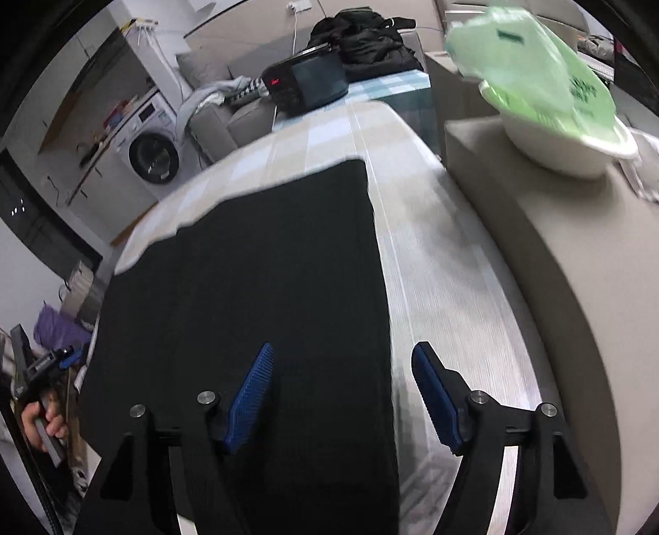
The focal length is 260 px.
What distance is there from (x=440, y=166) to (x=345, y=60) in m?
1.058

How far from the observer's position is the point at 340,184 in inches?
11.43

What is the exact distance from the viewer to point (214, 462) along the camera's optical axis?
0.048 metres

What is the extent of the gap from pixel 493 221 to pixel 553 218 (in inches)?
2.43

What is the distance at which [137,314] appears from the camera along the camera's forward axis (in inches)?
11.97

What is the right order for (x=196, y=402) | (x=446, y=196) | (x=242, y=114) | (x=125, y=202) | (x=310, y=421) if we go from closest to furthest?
(x=196, y=402) → (x=310, y=421) → (x=446, y=196) → (x=242, y=114) → (x=125, y=202)

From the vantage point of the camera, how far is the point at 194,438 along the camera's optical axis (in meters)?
0.055

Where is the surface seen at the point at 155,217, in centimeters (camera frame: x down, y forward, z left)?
(-13.8, 56.1, 46.4)

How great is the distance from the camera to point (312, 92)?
0.793 meters

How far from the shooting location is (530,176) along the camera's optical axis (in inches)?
5.54

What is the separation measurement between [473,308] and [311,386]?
12.6 cm

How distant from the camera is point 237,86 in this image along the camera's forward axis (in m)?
1.399

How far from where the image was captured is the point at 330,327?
18.8 centimetres

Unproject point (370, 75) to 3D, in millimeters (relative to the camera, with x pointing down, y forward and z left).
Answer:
(-883, 923, -176)

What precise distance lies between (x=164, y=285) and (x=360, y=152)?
0.331 meters

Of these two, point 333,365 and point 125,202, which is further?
point 125,202

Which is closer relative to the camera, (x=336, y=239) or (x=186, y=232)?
(x=336, y=239)
